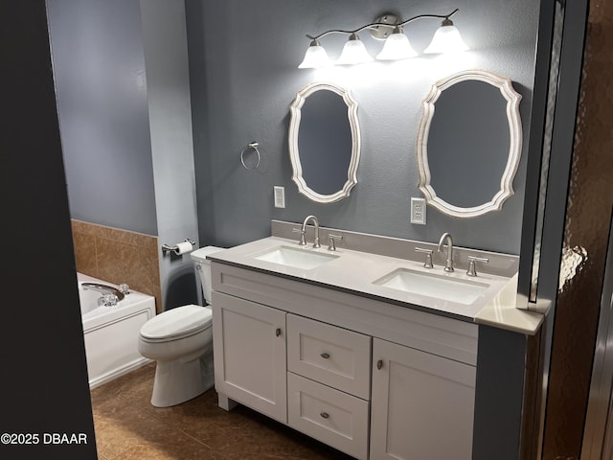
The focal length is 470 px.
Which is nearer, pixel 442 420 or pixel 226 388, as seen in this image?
pixel 442 420

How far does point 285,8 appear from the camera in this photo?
2.49m

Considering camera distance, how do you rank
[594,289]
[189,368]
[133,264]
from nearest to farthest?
[594,289] → [189,368] → [133,264]

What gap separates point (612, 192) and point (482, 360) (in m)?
0.55

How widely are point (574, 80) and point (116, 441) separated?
7.91 ft

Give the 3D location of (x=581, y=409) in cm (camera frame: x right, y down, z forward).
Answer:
(68, 45, 117)

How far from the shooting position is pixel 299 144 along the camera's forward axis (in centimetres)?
257

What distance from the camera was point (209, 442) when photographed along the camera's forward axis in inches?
90.0

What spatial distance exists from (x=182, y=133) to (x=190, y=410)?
5.49 ft

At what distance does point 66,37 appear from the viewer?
3.21 m

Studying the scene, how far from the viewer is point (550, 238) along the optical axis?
1.17 meters

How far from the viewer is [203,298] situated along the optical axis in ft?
10.6

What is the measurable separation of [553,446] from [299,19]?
2170 millimetres

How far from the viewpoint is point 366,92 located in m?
2.28

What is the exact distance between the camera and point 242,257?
92.0 inches

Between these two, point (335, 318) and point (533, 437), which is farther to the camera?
point (335, 318)

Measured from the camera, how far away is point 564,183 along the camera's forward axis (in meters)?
1.12

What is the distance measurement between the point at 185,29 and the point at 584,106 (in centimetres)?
251

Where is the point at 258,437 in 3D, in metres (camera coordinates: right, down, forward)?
(-0.24, 1.03, 2.33)

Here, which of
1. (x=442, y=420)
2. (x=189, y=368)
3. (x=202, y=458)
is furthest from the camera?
(x=189, y=368)

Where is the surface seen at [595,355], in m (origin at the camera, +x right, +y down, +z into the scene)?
(0.67, 0.29, 1.10)

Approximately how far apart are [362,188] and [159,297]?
61.8 inches

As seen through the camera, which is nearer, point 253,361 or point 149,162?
point 253,361
